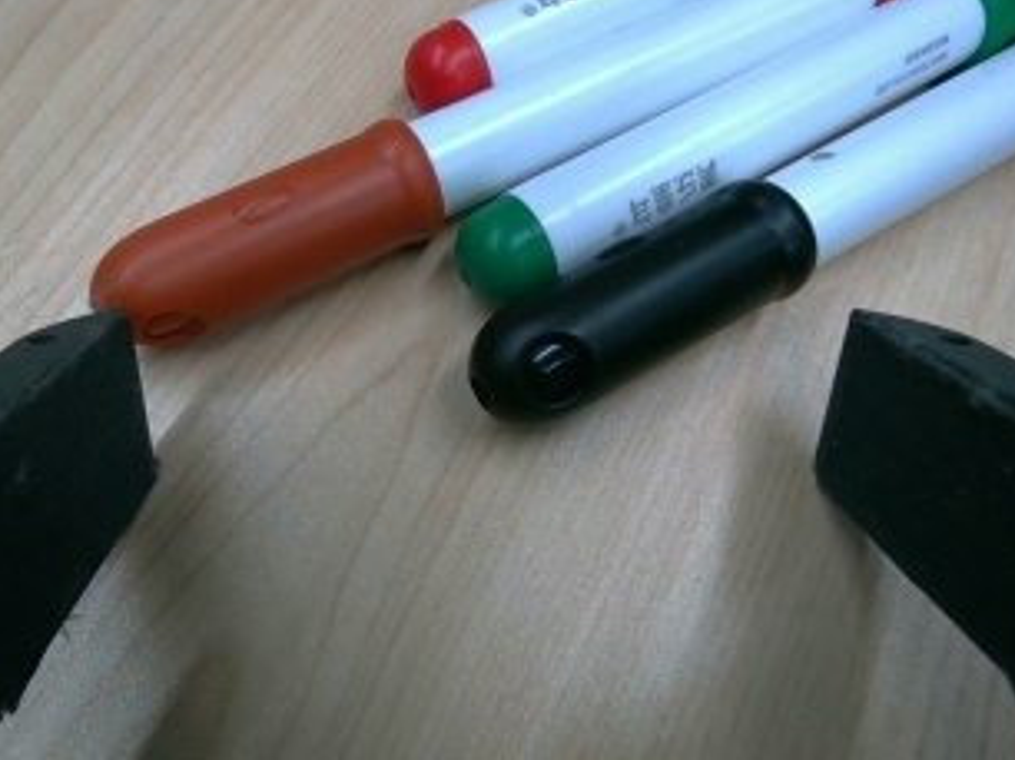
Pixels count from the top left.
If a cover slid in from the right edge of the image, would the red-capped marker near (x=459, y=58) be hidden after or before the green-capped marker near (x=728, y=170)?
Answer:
after
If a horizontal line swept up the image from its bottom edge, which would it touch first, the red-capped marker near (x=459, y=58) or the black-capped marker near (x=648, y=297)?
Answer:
the black-capped marker
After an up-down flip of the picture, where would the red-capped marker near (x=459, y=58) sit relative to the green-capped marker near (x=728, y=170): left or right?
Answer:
left
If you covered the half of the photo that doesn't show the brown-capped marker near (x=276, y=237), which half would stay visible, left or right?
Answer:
left
